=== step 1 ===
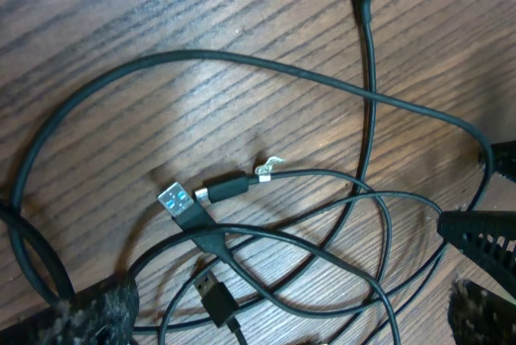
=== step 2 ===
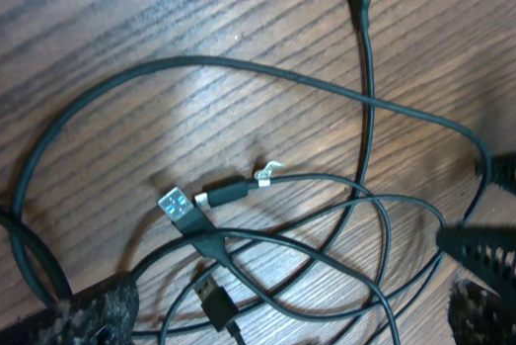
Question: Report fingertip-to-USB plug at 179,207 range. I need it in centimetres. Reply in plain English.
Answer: Approximately 8.1 centimetres.

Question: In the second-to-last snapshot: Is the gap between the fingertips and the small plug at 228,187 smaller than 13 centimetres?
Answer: yes

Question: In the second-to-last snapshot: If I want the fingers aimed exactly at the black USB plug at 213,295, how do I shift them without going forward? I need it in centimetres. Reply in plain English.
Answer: 4.3 centimetres left and 5.5 centimetres down to line up with the black USB plug at 213,295.

